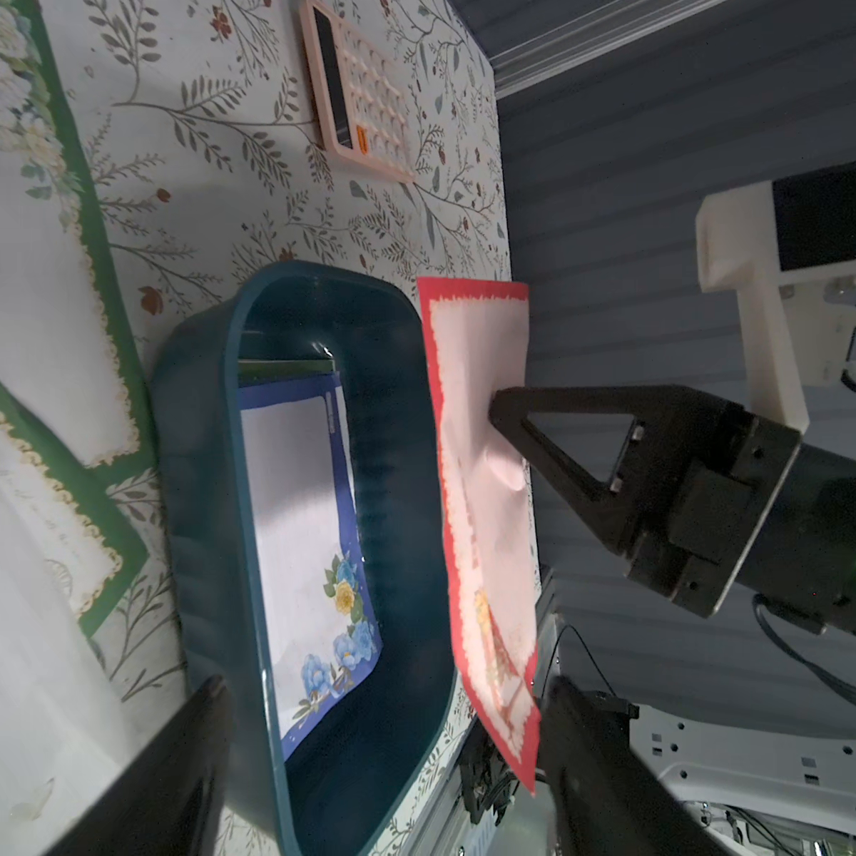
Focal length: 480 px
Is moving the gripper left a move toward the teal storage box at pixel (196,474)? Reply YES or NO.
YES.

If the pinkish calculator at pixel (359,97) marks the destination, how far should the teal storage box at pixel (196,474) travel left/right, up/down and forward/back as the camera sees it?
Right by 2.1 inches, up by 9.1 inches, forward by 6.0 inches.

